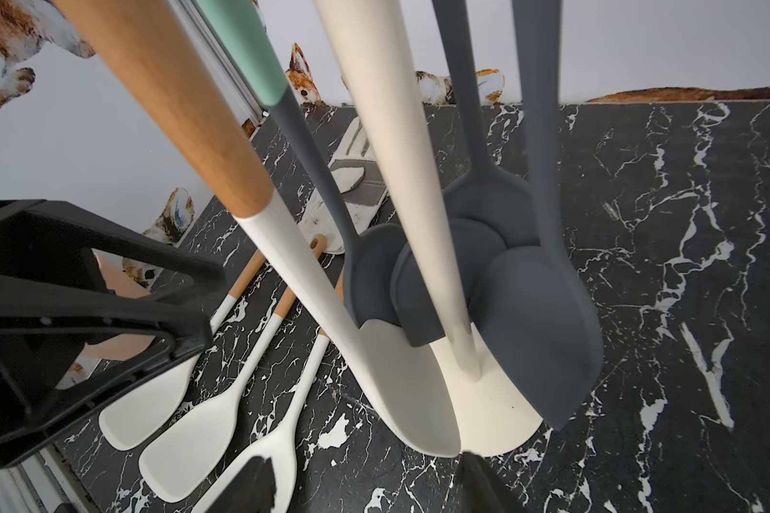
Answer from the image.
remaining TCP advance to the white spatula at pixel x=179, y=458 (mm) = 186
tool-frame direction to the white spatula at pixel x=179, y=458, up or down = down
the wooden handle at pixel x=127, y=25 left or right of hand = left
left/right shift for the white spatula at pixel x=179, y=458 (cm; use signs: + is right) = -21.6
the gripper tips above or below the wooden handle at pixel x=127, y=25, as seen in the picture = below
